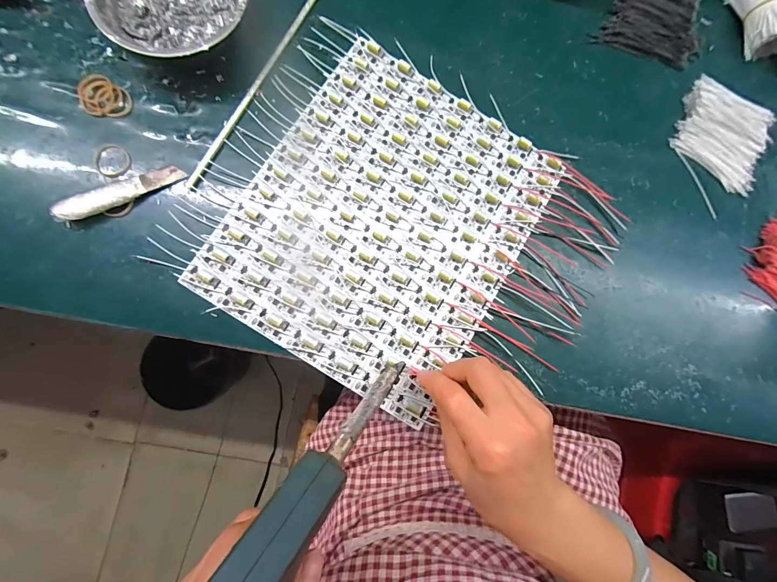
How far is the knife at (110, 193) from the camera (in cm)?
28.5
